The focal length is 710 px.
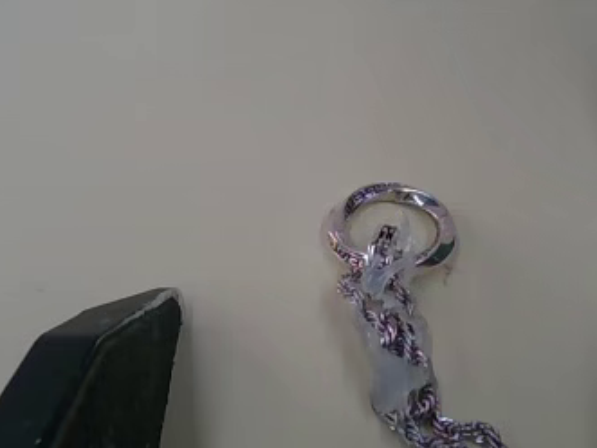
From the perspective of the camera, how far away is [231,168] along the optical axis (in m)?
0.125

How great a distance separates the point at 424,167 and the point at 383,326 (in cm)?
3.3

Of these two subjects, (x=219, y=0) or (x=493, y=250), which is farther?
(x=219, y=0)

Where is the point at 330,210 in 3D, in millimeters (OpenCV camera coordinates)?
(5, -2, 118)

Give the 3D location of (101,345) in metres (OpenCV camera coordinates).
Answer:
(-0.020, 0.013, 0.075)

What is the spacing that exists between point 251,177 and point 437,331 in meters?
0.042

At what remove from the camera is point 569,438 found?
9.2 centimetres

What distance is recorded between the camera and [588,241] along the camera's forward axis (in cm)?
11.1

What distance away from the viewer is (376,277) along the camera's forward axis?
0.357 ft

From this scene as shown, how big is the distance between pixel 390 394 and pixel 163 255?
1.65 inches

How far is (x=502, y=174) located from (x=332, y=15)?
0.056m

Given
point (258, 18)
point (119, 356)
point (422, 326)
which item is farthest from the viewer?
point (258, 18)

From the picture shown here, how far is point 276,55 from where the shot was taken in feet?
0.479

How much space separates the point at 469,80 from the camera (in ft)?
0.454

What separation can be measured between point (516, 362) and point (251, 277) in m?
0.041

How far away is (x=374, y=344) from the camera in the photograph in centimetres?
10.2

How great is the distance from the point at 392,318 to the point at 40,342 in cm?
4.9

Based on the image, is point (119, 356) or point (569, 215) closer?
point (119, 356)

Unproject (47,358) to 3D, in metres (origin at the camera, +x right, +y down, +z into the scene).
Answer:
(-0.025, 0.013, 0.073)

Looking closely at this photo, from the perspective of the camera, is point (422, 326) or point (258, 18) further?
point (258, 18)

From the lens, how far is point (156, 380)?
9.5cm

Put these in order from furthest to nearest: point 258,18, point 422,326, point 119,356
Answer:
point 258,18, point 422,326, point 119,356

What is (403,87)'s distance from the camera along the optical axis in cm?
13.7
